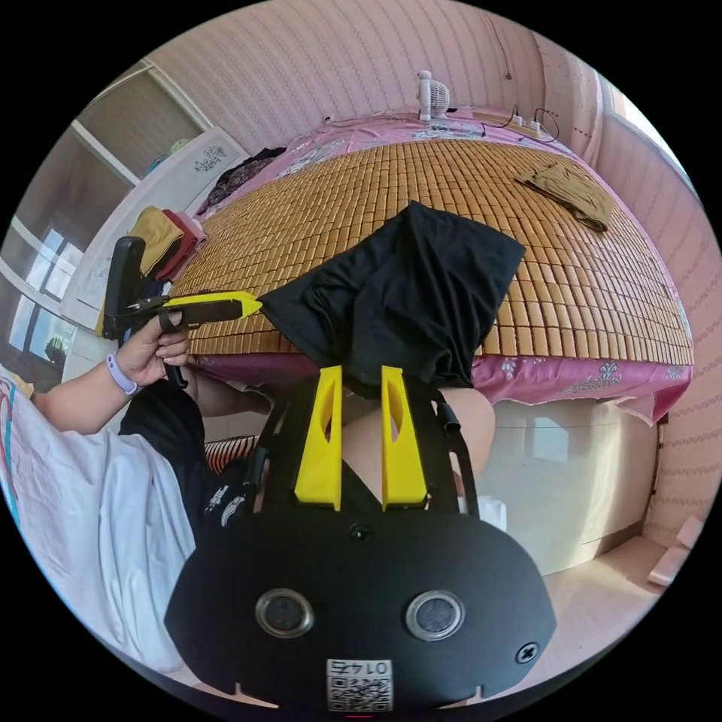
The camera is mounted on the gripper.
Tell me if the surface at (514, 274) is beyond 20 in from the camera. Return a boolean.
false
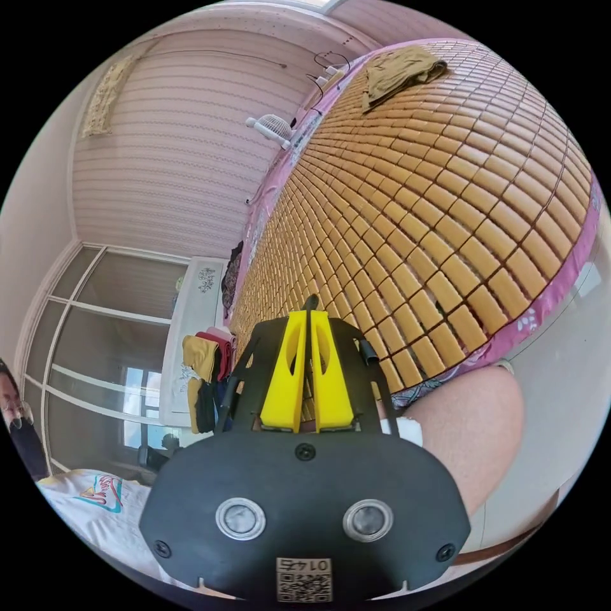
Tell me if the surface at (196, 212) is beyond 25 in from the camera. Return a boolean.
true
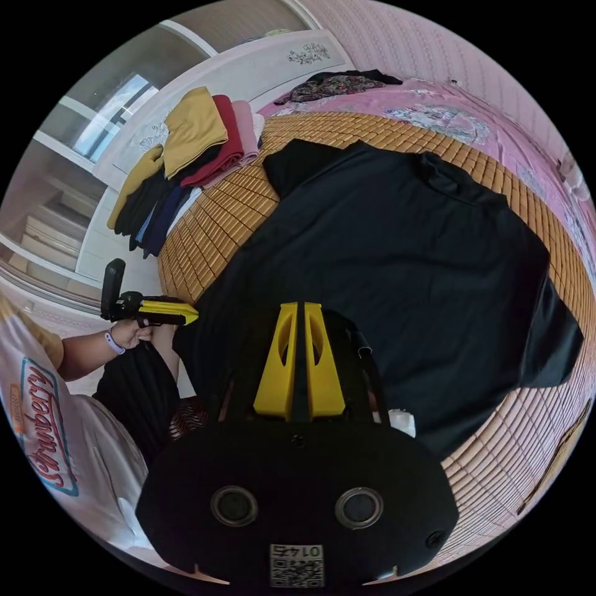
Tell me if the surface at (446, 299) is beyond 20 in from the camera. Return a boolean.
false
